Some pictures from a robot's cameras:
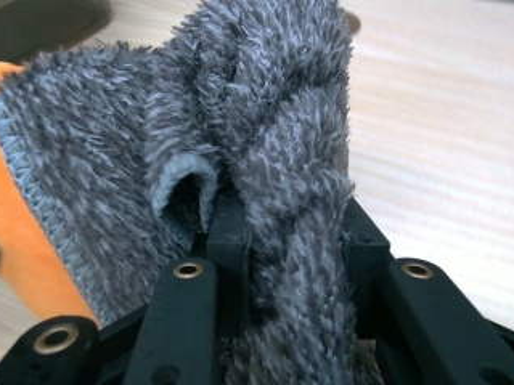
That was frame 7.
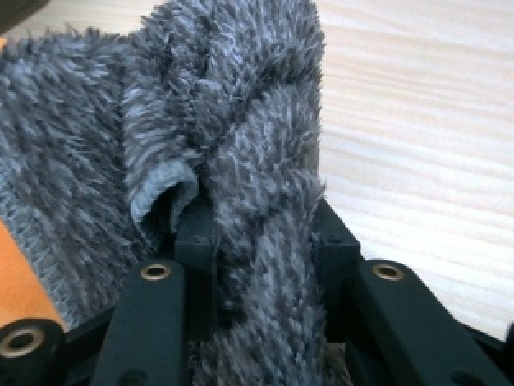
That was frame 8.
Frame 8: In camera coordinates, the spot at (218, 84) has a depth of 8.6 cm.
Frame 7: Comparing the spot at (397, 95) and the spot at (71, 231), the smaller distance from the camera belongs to the spot at (71, 231).
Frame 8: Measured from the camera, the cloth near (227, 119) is 8.6 cm away.
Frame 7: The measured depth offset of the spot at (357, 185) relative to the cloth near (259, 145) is 13.7 cm.
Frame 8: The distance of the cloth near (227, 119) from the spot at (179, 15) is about 3.2 cm.
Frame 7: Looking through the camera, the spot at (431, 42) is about 29.8 cm away.
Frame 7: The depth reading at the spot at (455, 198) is 21.4 cm.
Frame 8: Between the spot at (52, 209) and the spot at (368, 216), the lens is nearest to the spot at (52, 209).
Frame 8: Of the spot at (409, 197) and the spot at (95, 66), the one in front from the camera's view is the spot at (95, 66).
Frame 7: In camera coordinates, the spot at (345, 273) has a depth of 7.7 cm.
